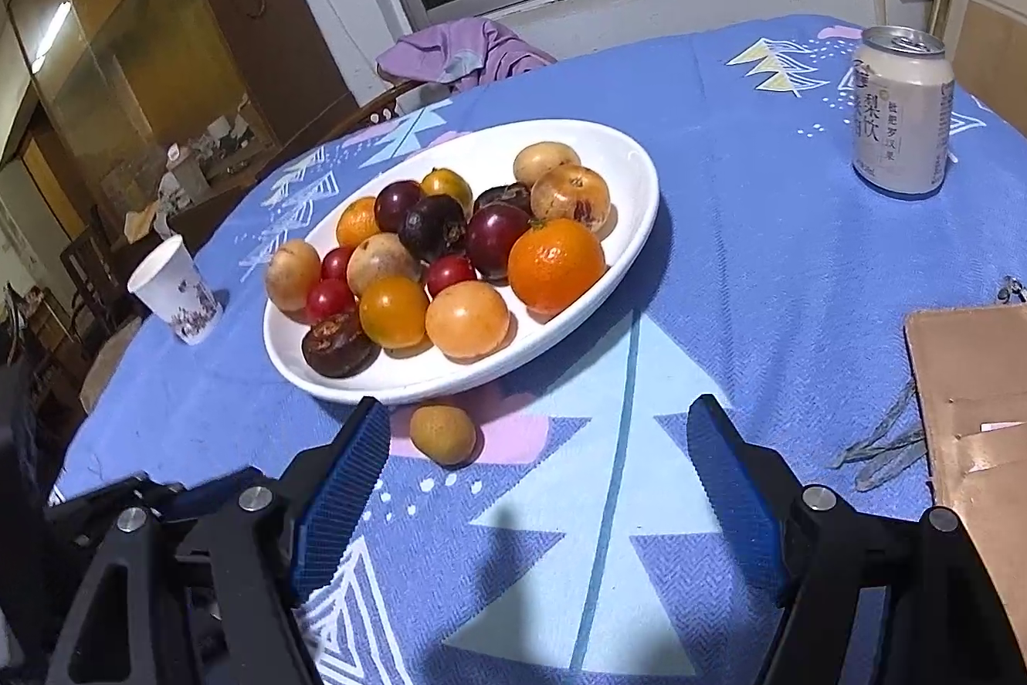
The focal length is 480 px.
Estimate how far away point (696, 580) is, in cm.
12.7
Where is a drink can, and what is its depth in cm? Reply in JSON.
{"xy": [904, 73], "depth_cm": 17.4}
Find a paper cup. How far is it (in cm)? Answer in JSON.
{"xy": [166, 279], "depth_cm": 31.3}
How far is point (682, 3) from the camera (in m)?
1.109
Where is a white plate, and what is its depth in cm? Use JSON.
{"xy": [483, 157], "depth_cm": 36.2}
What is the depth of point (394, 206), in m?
0.280
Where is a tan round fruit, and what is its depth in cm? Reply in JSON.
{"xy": [539, 157], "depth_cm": 29.3}
